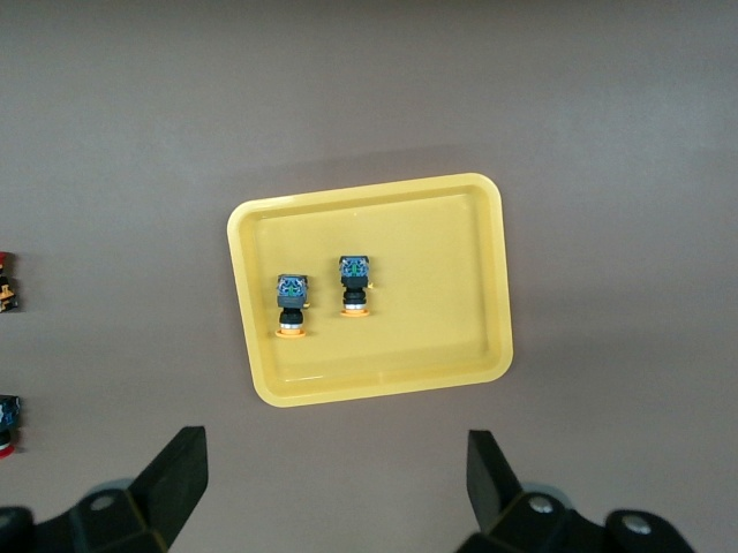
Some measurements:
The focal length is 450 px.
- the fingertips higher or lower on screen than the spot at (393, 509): higher
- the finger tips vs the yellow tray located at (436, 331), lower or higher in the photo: lower
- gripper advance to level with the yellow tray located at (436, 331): 42.1 centimetres
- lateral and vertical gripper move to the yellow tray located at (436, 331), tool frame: right 10.0 centimetres, then down 5.9 centimetres
